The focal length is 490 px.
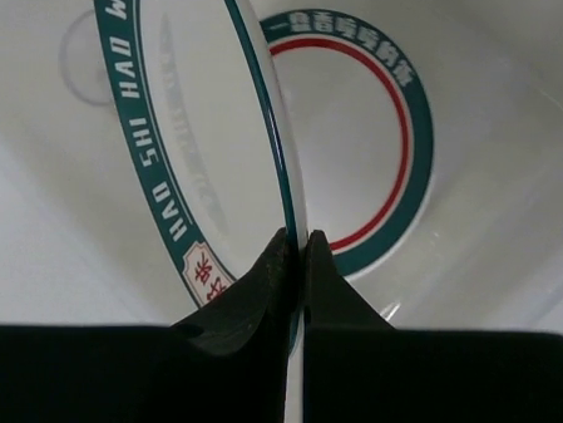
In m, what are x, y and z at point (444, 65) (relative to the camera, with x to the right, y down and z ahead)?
(0.122, -0.109, 0.353)

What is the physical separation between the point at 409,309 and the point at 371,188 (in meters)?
0.10

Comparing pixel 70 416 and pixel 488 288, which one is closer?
pixel 70 416

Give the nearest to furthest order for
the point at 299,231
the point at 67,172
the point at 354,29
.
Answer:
1. the point at 299,231
2. the point at 354,29
3. the point at 67,172

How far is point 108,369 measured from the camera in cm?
3.4

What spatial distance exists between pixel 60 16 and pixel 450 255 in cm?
34.2

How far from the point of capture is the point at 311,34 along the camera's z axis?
0.38 meters

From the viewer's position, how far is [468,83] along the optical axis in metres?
0.35

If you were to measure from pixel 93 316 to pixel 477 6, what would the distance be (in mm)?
417

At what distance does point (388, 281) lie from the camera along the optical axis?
14.97 inches

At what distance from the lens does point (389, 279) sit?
38.0cm

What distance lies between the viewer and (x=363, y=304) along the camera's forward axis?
9.1 centimetres

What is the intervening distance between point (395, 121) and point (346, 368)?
35.4 centimetres

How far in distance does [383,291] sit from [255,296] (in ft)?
0.99

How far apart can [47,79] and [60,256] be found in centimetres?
16.9

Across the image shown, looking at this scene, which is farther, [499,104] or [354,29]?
[354,29]

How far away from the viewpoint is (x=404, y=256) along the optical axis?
374mm

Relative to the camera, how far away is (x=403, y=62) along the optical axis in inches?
14.26

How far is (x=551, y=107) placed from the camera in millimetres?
332

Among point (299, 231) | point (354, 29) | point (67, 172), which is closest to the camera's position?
point (299, 231)

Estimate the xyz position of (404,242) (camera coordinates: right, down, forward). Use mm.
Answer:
(94, 24, 373)

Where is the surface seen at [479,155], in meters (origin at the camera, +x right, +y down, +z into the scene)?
(0.146, -0.041, 0.350)

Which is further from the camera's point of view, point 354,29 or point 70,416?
point 354,29
